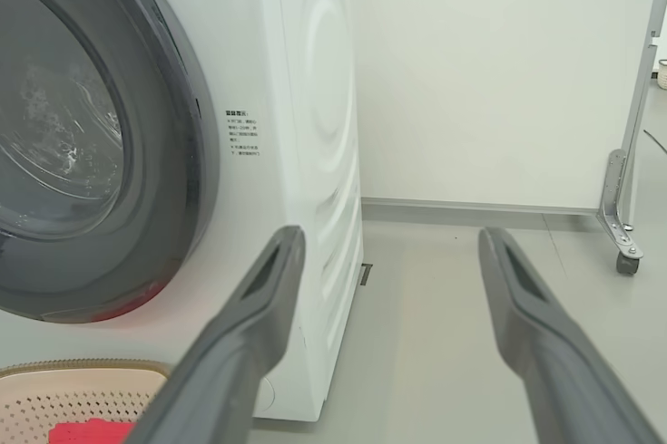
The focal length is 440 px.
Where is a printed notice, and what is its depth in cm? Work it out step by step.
Position in the image: (242, 125)
Edges: (240, 111), (245, 156)
Apparent size = sqrt((245 - 240)**2 + (156 - 111)**2) = 45 px
Physical size ~ 4.1 cm
Distance from the camera = focal length * physical size / apparent size = 440 * 4.1 / 45 = 40.1 cm
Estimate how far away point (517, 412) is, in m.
0.622
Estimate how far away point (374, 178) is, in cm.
106.6
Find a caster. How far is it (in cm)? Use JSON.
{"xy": [625, 264], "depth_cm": 86.1}
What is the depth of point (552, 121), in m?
0.925
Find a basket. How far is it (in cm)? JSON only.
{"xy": [41, 395], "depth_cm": 54.9}
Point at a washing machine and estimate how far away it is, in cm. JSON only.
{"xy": [73, 55], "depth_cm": 41.2}
